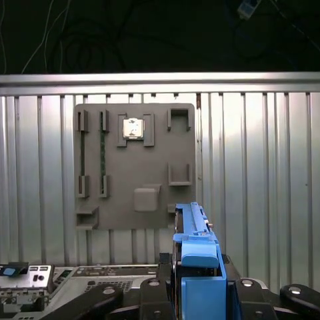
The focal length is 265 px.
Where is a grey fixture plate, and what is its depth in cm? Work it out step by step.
Location: (136, 164)
Opposite edges: (134, 104), (135, 228)
Size in pixels = √((135 - 134)² + (228 - 104)²) = 124 px
True size ≈ 21.5 cm
Depth = focal length × true size / size in pixels = 265 × 21.5 / 124 = 45.9 cm
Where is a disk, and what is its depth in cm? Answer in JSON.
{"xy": [194, 243], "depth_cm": 13.4}
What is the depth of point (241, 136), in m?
0.475
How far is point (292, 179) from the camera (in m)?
0.477
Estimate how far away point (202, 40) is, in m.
1.311
